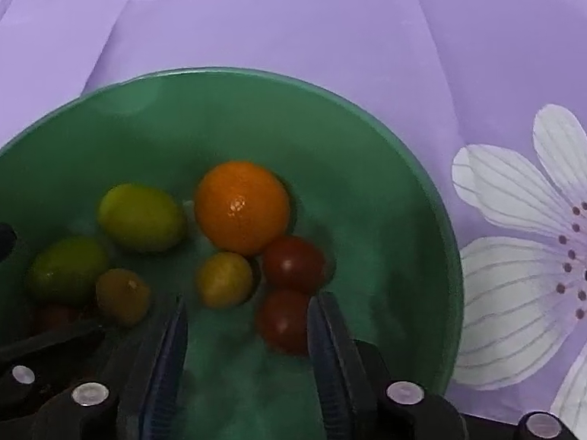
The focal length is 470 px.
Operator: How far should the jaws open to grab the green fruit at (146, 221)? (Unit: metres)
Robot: About 0.033 m, judging by the image.
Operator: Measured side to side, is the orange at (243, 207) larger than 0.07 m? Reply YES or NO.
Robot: NO.
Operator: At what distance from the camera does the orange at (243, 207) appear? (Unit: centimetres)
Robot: Approximately 21.0 cm.
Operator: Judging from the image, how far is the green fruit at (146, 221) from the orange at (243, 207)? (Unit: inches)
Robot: My estimate is 2.0 in.
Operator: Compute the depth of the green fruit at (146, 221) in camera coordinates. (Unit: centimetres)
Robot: Maybe 22.3 cm.
